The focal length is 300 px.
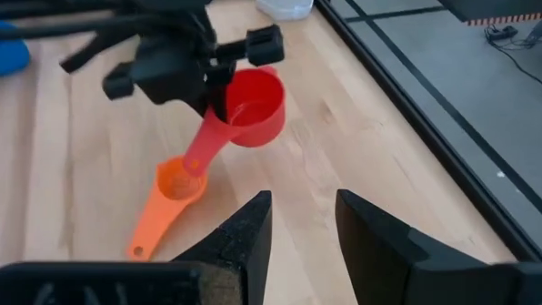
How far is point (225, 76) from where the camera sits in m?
0.284

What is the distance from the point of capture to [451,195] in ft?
1.307

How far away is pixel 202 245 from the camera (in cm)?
6.5

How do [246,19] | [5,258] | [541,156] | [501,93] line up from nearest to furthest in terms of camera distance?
[5,258]
[246,19]
[541,156]
[501,93]

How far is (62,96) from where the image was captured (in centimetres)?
43.9

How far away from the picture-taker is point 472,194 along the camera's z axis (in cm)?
39.2

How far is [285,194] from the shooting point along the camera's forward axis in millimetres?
380

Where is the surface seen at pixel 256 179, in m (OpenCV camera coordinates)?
(-0.019, 0.036, 0.389)

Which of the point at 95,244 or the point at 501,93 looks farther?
the point at 501,93

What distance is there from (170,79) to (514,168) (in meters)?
1.940

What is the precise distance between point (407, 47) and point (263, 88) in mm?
2179

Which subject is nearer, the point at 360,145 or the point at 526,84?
the point at 360,145

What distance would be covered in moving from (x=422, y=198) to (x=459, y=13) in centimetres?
280.9

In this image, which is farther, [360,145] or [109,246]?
[360,145]

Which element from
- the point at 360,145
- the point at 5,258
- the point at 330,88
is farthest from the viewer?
the point at 330,88

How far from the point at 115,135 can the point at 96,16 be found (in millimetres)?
300

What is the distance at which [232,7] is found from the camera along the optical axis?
2.025ft

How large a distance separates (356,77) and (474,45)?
7.648 feet

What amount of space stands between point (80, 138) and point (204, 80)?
26.6 centimetres

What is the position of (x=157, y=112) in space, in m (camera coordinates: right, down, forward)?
(-0.169, -0.060, 0.439)

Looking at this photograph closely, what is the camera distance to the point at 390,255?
65 millimetres

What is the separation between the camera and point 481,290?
4.0cm

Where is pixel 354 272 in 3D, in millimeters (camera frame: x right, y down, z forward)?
(25, 36, 87)
